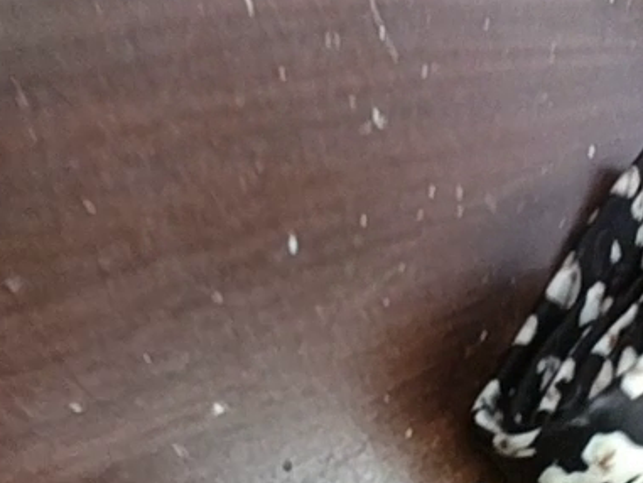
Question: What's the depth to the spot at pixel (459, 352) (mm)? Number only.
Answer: 125

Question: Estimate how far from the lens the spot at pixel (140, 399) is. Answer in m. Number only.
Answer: 0.089

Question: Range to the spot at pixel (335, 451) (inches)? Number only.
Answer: 4.1

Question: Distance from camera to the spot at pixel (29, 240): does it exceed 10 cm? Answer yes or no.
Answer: no

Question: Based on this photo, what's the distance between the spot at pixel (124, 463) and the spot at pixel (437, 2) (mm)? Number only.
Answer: 142

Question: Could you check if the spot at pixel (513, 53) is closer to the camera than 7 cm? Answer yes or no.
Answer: no

